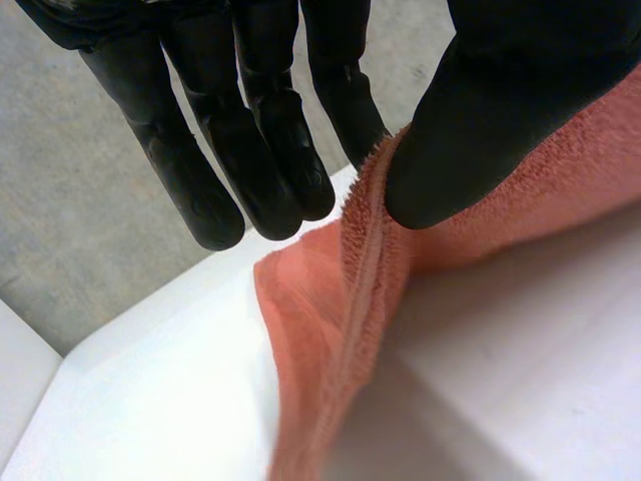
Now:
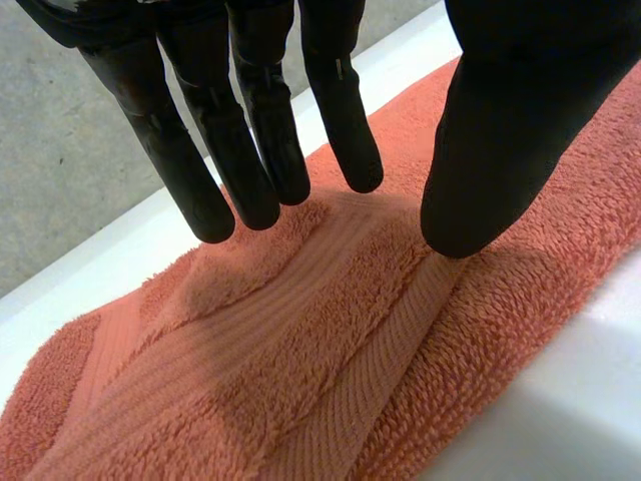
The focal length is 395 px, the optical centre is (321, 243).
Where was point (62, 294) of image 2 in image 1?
[223, 291]
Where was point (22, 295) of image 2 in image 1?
[185, 286]
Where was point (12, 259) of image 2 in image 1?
[174, 256]
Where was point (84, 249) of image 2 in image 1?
[228, 253]
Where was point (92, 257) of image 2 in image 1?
[239, 262]
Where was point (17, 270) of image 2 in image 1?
[176, 265]
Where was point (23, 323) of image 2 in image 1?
[197, 310]
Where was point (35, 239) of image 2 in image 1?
[191, 242]
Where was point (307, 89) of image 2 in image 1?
hidden
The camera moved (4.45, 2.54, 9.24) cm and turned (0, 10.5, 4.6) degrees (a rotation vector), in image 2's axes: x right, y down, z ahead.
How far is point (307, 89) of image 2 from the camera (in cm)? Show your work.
Same point in image 1: hidden, so can't triangulate
Depth by eye ≈ 65.0 cm
